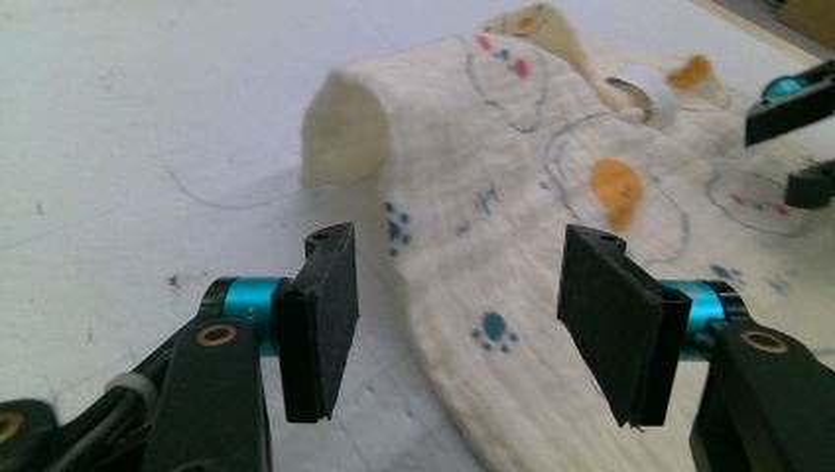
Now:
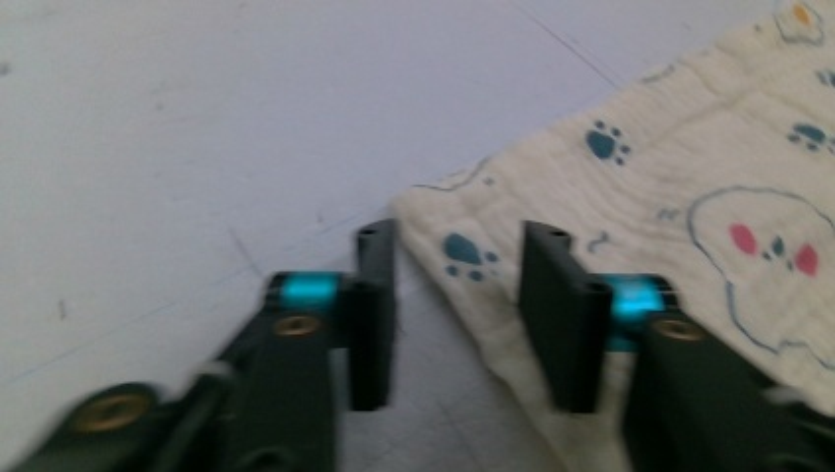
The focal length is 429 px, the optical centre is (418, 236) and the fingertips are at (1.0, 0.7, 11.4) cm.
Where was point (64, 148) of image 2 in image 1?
[31, 111]
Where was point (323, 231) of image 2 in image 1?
[232, 168]
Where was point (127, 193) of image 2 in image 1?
[85, 142]
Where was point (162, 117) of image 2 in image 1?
[110, 94]
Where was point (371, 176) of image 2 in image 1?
[268, 137]
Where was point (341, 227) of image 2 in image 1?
[245, 167]
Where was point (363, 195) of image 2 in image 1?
[262, 148]
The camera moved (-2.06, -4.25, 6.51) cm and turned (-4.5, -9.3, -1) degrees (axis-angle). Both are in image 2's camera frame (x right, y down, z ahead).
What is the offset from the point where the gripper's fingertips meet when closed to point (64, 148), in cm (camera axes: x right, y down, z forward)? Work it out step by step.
Match in image 1: (31, 111)
Lens distortion: small
Without the rotation = (31, 111) rotated by (4.5, 9.3, 1) degrees = (137, 85)
Parallax in x = 137 - 64 = 73 px
Pixels from centre = 137 - 418 = -281 px
Depth = (focal length * move right - pixels from centre * move ahead) / parallax = (429 * (-2.06) - (-281) * 6.51) / 73 = (-883.74 - (-1829.31)) / 73 = 945.57 / 73 = 13.0 cm
Right of the camera ≈ -10.9 cm
Down from the camera ≈ -2.7 cm
Offset = (right, down, depth) - fingertips = (-10.9, -2.7, 13.0) - (1.0, 0.7, 11.4) = (-11.9, -3.4, 1.6) cm
Between the fingers? no
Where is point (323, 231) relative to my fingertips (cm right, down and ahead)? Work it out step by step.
Match in image 1: (232, 168)
Lens distortion: small
Without the rotation = (232, 168) rotated by (4.5, 9.3, 1) degrees = (309, 135)
Parallax in y = 135 - 231 = -96 px
Pixels from centre = 135 - 236 = -101 px
Depth = (focal length * move down - pixels from centre * move ahead) / parallax = (429 * (-4.25) - (-101) * 6.51) / (-96) = (-1823.25 - (-657.51)) / (-96) = -1165.74 / (-96) = 12.1 cm
Right of the camera = (x - centre x) * depth / focal length = (323 - 418) * 12.1 / 429 = -2.7 cm
Down from the camera = (y - centre y) * depth / focal length = (231 - 236) * 12.1 / 429 = -0.1 cm
Offset = (right, down, depth) - fingertips = (-2.7, -0.1, 12.1) - (1.0, 0.7, 11.4) = (-3.7, -0.8, 0.7) cm
Between the fingers? maybe
